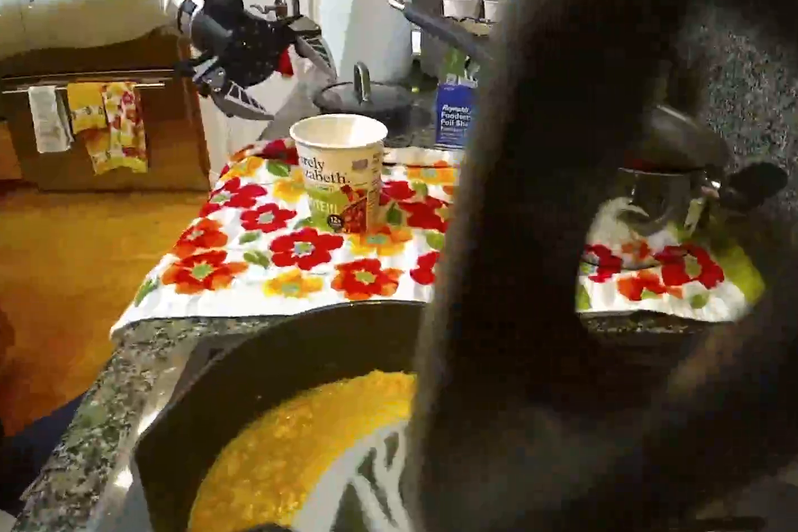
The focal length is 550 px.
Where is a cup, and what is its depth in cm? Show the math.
Location: (353, 202)
Edge pixels: (334, 231), (339, 114)
Size in the image = √((339 - 334)² + (231 - 114)²) = 117 px
Real size ≈ 11.8 cm
Distance = focal length · real size / size in the image = 550 · 11.8 / 117 = 55.5 cm
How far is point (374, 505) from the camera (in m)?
0.09
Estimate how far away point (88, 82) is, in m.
2.09
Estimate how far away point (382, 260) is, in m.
0.49
